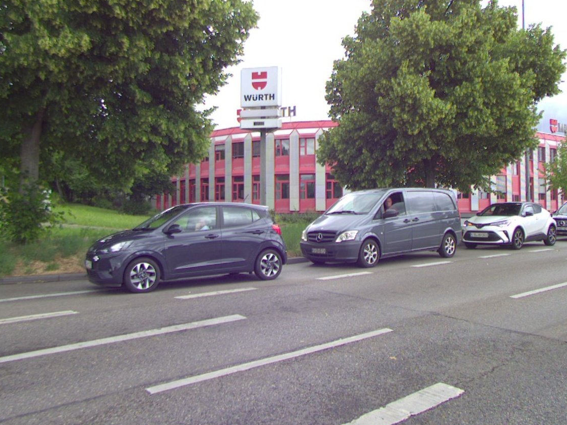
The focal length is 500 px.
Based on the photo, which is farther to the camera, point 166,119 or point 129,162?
point 129,162

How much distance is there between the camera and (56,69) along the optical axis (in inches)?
354

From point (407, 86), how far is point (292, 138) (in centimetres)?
2448

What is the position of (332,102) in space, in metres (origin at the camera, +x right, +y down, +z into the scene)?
(2.27, -4.90, 23.04)

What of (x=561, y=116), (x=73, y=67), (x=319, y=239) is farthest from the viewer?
(x=561, y=116)

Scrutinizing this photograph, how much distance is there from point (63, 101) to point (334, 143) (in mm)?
12060

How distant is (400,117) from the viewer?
54.1ft

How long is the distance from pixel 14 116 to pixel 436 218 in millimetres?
10480

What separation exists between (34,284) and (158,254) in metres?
2.92

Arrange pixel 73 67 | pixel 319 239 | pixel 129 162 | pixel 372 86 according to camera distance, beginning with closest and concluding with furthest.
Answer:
pixel 73 67 < pixel 319 239 < pixel 129 162 < pixel 372 86

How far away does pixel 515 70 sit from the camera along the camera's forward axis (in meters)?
16.3

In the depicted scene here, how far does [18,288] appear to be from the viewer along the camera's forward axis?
9.10 m

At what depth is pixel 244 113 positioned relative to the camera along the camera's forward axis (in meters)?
27.1

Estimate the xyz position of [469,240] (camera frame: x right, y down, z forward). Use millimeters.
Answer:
(6117, 879, 16567)

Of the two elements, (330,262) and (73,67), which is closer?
(73,67)

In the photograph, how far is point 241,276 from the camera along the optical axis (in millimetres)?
10034

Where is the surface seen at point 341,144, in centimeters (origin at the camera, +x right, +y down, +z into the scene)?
(222, -247, 1903)

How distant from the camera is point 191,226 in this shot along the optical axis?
1033 centimetres

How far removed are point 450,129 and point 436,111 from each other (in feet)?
6.10

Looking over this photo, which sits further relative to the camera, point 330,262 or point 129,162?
point 129,162

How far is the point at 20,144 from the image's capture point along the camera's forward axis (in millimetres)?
12374

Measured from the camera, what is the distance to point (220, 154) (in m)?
44.1

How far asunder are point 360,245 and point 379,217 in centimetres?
97
